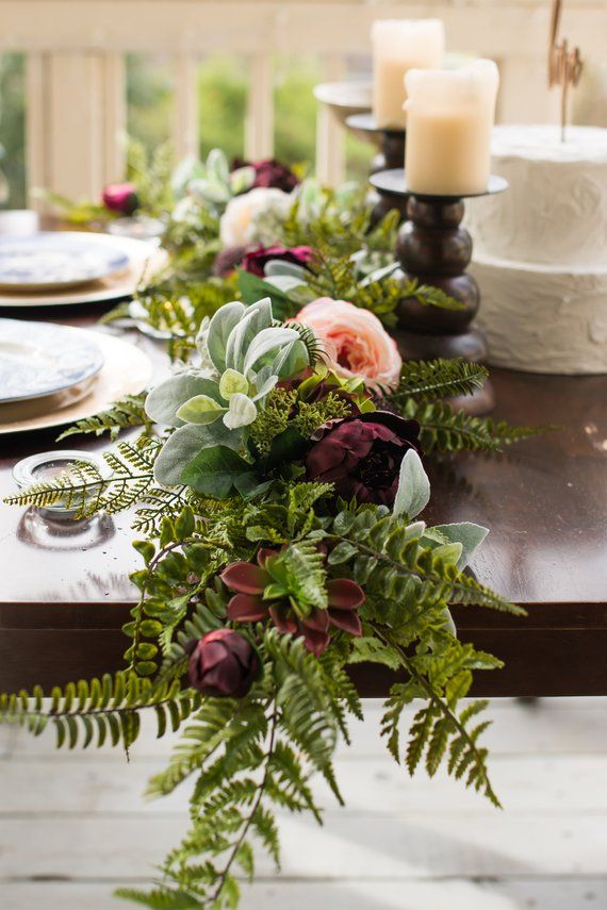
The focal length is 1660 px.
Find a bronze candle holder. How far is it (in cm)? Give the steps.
Position in the image: (442, 270)
Endpoints: (402, 168), (463, 409)
Apparent size = √((463 - 402)² + (409 - 168)²) = 249 px
Physical size ≈ 19.0 cm
Distance = focal length · physical size / apparent size = 1660 · 19.0 / 249 = 126.7 cm
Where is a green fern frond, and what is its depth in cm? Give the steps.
Position in the image: (461, 429)
Endpoints: (404, 416), (553, 429)
Apparent size = √((553 - 404)² + (429 - 416)²) = 150 px
Physical size ≈ 10.2 cm
Distance = focal length · physical size / apparent size = 1660 · 10.2 / 150 = 112.9 cm
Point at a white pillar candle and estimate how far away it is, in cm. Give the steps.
Position in the image: (450, 129)
Endpoints: (440, 195), (461, 67)
Apparent size = √((461 - 440)² + (195 - 67)²) = 130 px
Physical size ≈ 9.7 cm
Distance = focal length · physical size / apparent size = 1660 · 9.7 / 130 = 123.9 cm
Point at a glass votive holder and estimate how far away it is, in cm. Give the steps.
Position in the image: (53, 472)
Endpoints: (15, 466), (98, 490)
Apparent size = √((98 - 15)² + (490 - 466)²) = 86 px
Physical size ≈ 5.6 cm
Distance = focal length · physical size / apparent size = 1660 · 5.6 / 86 = 108.1 cm
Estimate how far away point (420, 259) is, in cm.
126.9
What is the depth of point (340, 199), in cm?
163.8
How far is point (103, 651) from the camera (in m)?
0.986
